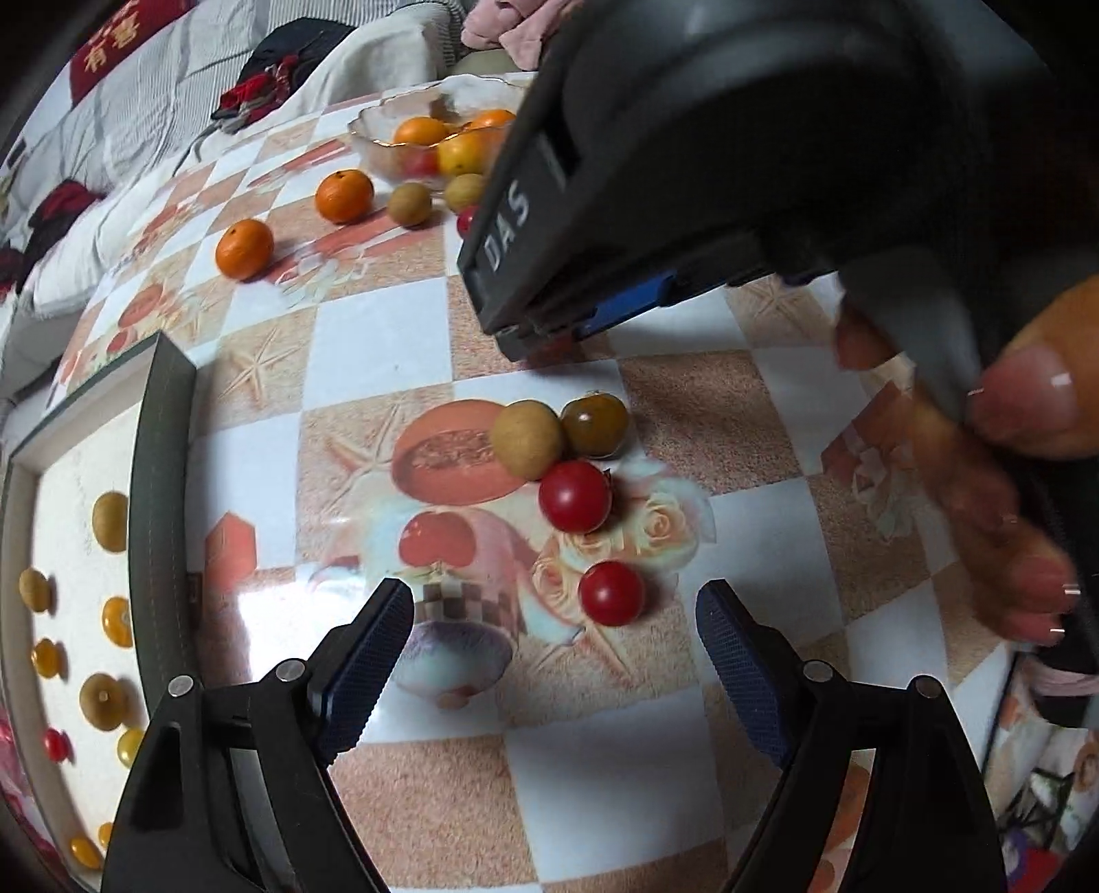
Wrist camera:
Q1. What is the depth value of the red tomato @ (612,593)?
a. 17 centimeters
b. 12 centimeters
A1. b.

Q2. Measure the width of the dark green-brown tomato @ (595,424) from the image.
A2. 2 centimeters

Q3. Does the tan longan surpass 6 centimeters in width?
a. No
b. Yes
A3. a.

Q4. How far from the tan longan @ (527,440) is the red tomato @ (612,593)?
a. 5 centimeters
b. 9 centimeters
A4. a.

